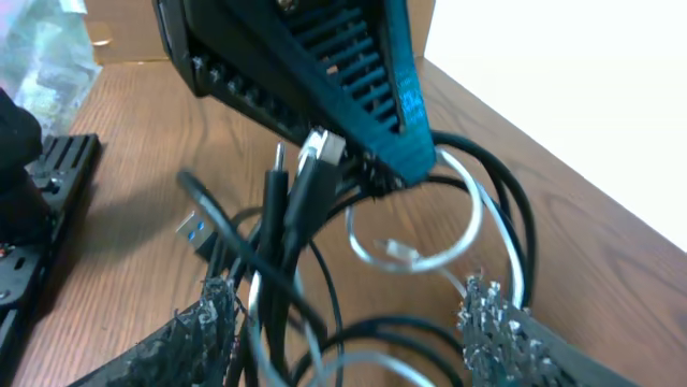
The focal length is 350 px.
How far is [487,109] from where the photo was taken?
0.739 m

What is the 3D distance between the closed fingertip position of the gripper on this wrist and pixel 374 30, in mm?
84

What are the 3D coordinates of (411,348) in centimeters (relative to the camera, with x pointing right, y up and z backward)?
(6.6, -14.5, -32.0)

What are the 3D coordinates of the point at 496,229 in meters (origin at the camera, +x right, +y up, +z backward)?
(0.203, -0.050, -0.452)

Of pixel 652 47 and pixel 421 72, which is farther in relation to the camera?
pixel 421 72

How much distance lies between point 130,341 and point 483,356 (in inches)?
12.97

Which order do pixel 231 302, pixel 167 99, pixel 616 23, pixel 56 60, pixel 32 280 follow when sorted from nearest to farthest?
1. pixel 231 302
2. pixel 32 280
3. pixel 616 23
4. pixel 167 99
5. pixel 56 60

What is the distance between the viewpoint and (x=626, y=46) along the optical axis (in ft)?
1.600

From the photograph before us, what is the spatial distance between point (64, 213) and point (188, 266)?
0.520 ft

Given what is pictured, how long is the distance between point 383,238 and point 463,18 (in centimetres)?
64.6

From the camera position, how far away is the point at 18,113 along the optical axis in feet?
1.002

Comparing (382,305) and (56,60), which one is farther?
(56,60)

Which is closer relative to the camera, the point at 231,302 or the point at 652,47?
the point at 231,302

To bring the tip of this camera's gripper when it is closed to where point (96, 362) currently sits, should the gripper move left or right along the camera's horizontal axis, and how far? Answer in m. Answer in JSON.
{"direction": "left", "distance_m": 0.206}

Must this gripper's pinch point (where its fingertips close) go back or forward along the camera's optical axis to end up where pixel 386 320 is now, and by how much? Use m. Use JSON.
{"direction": "forward", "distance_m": 0.232}

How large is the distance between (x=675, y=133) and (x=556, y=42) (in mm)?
240

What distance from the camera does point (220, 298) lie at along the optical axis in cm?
8.4

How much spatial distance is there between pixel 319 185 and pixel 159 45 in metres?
0.869

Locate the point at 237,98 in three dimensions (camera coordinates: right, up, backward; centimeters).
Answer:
(-3.3, 3.0, -11.1)

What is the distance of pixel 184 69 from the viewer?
11.5 centimetres

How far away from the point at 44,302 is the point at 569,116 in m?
0.750

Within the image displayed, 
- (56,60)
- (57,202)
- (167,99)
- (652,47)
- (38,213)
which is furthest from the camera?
(56,60)

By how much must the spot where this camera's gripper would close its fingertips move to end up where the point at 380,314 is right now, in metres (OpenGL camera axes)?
(0.040, -0.087, -0.251)

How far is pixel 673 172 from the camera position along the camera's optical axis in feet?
1.472

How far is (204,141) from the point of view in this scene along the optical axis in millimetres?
563

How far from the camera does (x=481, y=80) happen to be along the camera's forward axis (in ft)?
2.551

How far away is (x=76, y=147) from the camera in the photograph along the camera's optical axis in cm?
49.1
